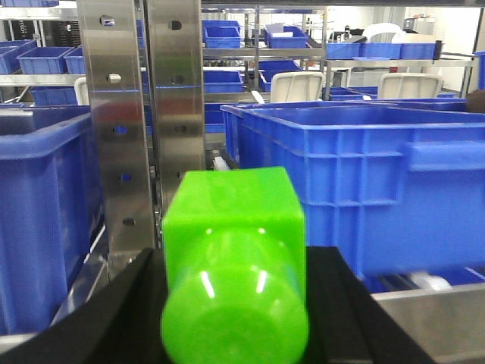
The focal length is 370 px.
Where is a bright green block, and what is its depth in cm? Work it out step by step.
Position in the image: (235, 249)
Opposite edges: (165, 265), (305, 265)
Apparent size = 305 - 165 = 140 px
Physical size: about 3.4 cm
Distance from the camera = focal length * physical size / apparent size = 370 * 3.4 / 140 = 9.0 cm
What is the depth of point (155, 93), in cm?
37.5
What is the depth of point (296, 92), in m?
2.618
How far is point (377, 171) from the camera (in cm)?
36.5
